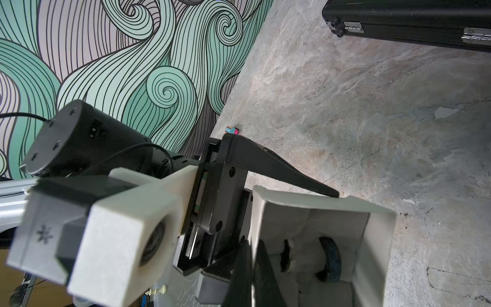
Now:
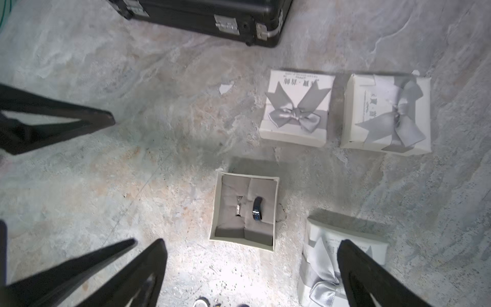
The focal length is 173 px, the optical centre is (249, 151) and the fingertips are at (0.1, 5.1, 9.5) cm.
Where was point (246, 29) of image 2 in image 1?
out of view
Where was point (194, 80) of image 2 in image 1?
[400, 98]
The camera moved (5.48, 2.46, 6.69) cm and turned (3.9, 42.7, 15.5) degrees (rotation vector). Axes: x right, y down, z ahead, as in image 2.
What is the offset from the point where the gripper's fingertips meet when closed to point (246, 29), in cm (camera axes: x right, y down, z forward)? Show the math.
Same point in image 1: out of view, so can't triangulate
Depth ≈ 22.9 cm
Right of the camera ≈ -0.5 cm
Down from the camera ≈ -15.1 cm
Offset = (right, down, depth) − fingertips = (-0.5, -15.1, 22.9) − (0.1, 5.1, 9.5) = (-0.6, -20.2, 13.4) cm
If I closed now, would that point be between the fingertips? no
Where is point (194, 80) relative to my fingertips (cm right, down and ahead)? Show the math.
Same point in image 1: (400, 98)
Lens distortion: small
Corrected for the turn = (400, 98) rotated by (-3.9, -42.7, -15.5) degrees = (232, 108)
Shift in x = 232 − 194 = 38 px
Pixels from centre = 232 − 249 = -17 px
Depth = (focal length × move right − pixels from centre × move ahead) / shift = (173 × 5.48 − (-17) × 6.69) / 38 = (948.04 − (-113.73)) / 38 = 1061.77 / 38 = 27.9 cm
Right of the camera ≈ -8.9 cm
Down from the camera ≈ -10.8 cm
Offset = (right, down, depth) − fingertips = (-8.9, -10.8, 27.9) − (0.1, 5.1, 9.5) = (-9.0, -15.9, 18.4) cm
If I closed now, would that point be between the fingertips? no
